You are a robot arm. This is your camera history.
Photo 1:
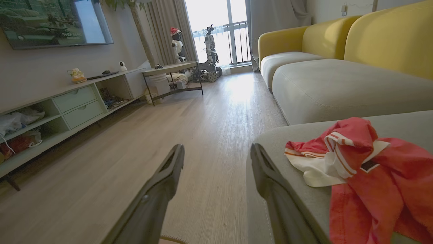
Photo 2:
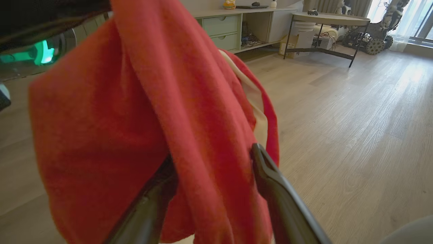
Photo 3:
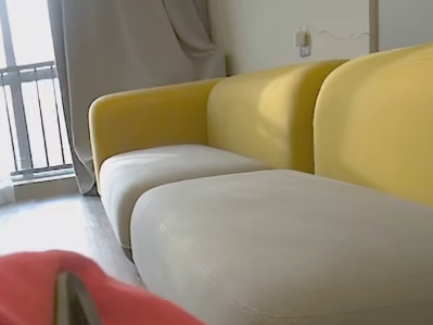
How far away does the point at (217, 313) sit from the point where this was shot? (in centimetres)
85.4 centimetres
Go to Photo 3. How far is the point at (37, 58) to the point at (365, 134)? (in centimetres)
285.4 centimetres
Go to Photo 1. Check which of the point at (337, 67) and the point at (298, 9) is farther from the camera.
the point at (298, 9)
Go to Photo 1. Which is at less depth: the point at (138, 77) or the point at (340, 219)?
the point at (340, 219)
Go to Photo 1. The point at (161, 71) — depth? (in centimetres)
214.6 centimetres
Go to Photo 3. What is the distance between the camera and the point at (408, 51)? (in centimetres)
154.2 centimetres
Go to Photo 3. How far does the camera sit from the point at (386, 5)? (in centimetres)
203.9 centimetres
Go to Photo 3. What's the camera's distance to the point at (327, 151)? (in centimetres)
177.3 centimetres
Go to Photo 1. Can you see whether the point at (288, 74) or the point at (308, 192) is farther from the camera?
the point at (288, 74)
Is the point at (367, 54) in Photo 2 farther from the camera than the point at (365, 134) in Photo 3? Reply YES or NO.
YES
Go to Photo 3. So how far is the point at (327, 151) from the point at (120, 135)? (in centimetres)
149.6 centimetres
